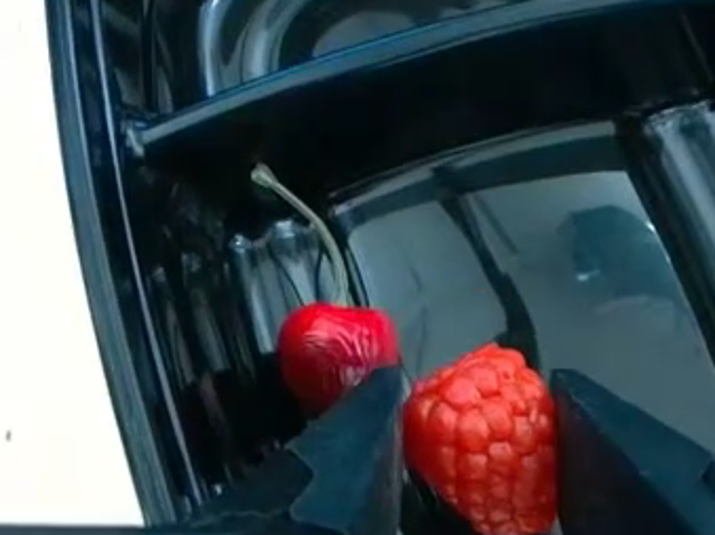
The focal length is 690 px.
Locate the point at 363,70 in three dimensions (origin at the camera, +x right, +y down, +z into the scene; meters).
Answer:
(0.001, -0.034, 0.121)

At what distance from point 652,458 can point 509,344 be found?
0.237 ft

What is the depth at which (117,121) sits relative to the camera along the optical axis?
0.379ft

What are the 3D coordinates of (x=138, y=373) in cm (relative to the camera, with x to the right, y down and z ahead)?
(-3.0, 1.5, 9.7)

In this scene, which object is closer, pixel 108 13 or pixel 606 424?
pixel 606 424

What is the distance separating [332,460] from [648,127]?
0.385ft

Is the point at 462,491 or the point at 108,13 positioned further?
the point at 108,13

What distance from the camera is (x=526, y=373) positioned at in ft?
0.326

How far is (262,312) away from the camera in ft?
0.440

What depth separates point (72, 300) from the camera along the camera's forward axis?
0.154 metres

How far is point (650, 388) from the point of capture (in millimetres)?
140

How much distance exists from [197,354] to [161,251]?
1.8 cm

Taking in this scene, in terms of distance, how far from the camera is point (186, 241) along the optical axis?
0.126 metres

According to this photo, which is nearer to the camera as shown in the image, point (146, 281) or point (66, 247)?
point (146, 281)

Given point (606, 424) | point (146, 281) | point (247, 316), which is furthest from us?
point (247, 316)

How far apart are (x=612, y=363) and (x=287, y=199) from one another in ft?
0.251

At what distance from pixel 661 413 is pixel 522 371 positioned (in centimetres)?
5.7

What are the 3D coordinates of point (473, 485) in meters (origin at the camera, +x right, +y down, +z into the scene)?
(0.016, 0.030, 0.092)

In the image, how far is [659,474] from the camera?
6.7 centimetres

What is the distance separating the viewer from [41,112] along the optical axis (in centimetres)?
17.1

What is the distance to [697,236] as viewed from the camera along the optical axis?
0.146 m

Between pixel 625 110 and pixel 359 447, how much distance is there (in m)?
0.110

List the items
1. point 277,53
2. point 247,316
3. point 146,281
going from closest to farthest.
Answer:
point 146,281
point 247,316
point 277,53
